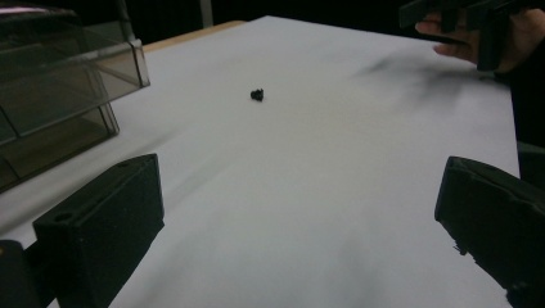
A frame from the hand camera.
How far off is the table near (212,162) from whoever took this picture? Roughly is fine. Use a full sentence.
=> Seen from the camera, the table near (212,162) lies at a depth of 23 centimetres.
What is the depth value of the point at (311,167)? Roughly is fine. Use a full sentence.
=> The point at (311,167) has a depth from the camera of 22 centimetres.
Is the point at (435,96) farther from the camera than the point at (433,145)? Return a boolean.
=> true
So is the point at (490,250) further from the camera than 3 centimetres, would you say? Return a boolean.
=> true
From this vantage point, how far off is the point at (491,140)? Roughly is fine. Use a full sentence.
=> In this image, the depth of the point at (491,140) is roughly 26 centimetres.
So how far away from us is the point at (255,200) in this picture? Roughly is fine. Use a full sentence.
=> The distance from the camera to the point at (255,200) is 19 centimetres.
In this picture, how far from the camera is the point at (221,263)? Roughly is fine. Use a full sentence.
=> The image puts the point at (221,263) at a depth of 15 centimetres.
